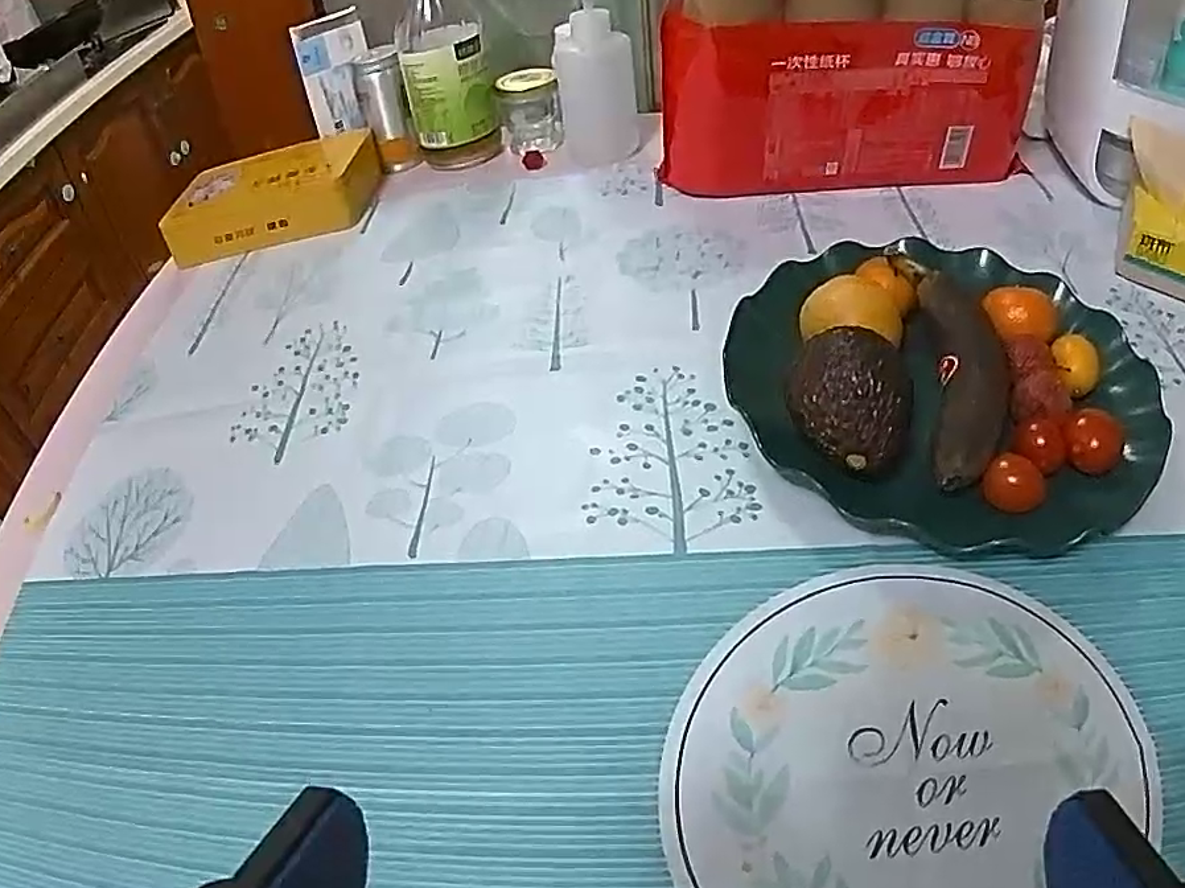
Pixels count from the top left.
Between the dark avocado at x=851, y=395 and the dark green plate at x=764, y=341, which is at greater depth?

the dark green plate

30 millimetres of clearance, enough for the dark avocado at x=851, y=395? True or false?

false

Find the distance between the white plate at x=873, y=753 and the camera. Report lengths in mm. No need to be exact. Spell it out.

three hundred six millimetres

